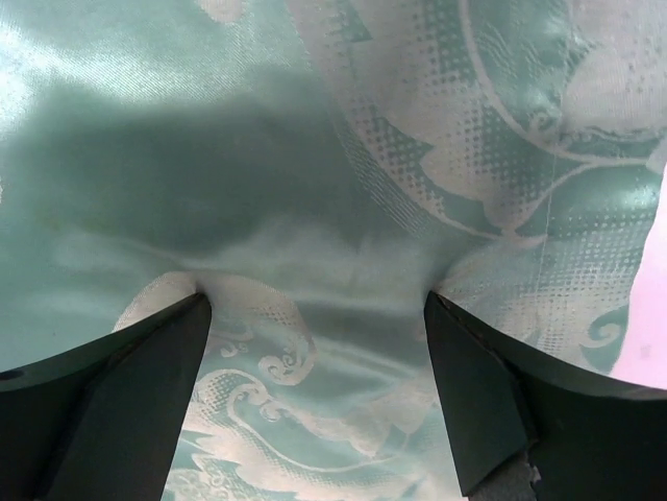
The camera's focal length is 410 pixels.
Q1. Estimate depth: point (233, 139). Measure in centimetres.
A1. About 10.7 cm

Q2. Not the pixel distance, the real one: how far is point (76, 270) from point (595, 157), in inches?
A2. About 6.2 in

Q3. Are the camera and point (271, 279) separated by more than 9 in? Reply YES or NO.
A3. NO

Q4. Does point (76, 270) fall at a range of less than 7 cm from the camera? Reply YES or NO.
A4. NO

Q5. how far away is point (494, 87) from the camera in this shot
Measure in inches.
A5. About 3.9 in

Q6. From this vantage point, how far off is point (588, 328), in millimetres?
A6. About 142 mm

